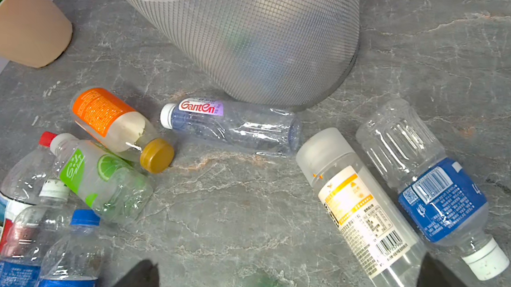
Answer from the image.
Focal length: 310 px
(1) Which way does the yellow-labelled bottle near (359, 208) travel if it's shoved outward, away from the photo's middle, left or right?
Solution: right
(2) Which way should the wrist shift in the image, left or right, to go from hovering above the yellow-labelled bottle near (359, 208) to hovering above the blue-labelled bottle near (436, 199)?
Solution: right
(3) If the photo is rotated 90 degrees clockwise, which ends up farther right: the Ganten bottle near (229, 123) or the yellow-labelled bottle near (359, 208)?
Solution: the Ganten bottle
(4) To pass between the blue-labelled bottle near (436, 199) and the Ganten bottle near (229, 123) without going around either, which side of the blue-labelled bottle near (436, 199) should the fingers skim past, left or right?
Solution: left
